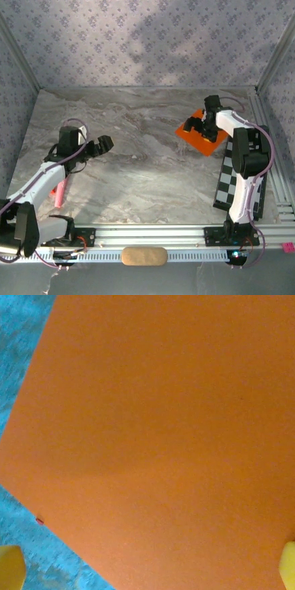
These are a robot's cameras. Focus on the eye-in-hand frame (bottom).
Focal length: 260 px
Query: The sheet at (190, 430), relative to the gripper: left side or right side?
A) right
B) left
Result: A
Query: The sheet at (190, 430): still ahead of the fingertips after they advance 0.9 centimetres in the direction they face?
A) Yes
B) No
Result: A
